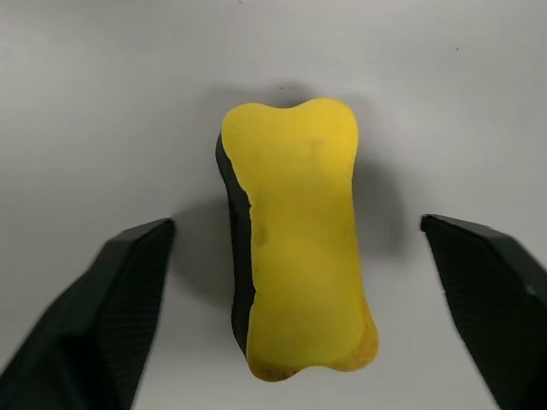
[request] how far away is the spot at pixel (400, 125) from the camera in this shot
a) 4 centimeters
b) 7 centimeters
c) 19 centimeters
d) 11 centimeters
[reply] d
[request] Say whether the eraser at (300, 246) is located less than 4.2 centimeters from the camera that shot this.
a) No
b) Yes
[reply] a
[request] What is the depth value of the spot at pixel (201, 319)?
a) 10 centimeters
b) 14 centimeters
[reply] a
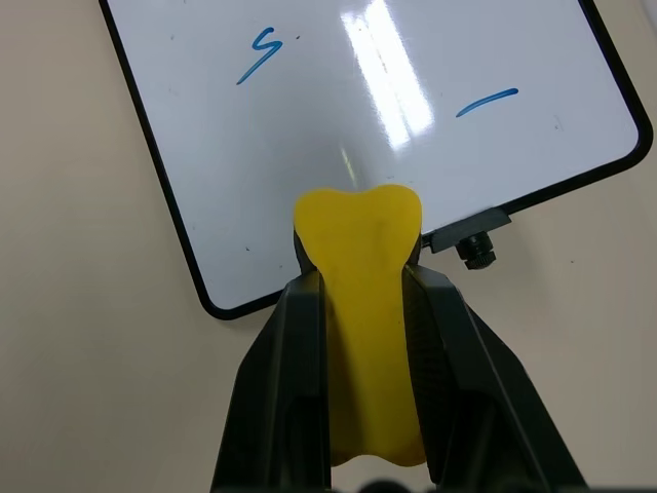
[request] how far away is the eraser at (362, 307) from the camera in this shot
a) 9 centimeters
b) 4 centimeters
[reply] a
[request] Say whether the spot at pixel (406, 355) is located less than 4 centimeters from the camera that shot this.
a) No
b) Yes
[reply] a
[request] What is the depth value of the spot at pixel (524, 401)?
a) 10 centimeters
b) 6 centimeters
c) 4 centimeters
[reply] b
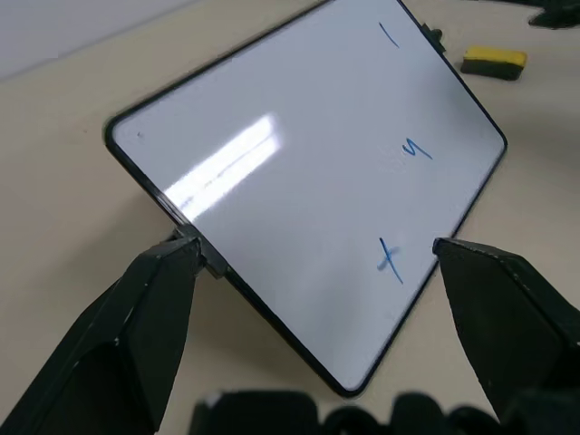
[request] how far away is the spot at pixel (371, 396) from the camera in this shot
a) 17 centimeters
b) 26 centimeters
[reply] a
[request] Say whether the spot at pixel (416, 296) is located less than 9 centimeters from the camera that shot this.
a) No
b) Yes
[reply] a
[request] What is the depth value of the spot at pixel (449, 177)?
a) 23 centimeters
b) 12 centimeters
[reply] a
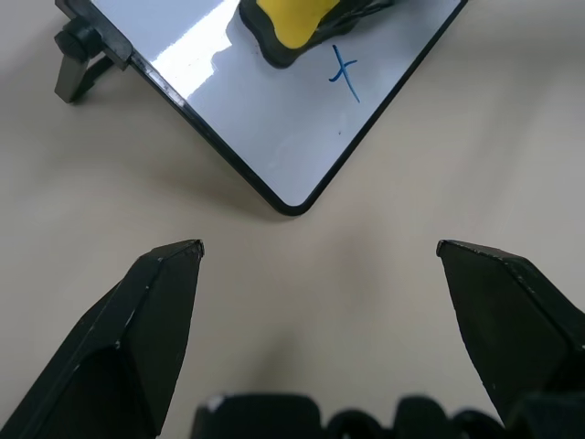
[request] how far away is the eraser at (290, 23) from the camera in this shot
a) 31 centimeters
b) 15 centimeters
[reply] b
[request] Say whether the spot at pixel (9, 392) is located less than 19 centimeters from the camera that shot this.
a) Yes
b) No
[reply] a
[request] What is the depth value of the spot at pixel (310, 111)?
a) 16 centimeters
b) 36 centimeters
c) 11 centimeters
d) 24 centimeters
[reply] a
